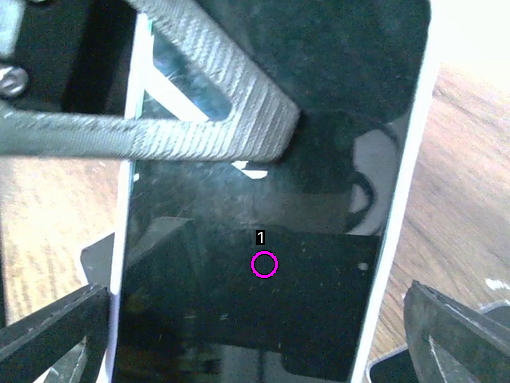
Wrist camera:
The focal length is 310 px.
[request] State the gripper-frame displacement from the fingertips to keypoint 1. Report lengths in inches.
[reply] You'd move 0.1 inches right, 0.7 inches up and 0.1 inches back.
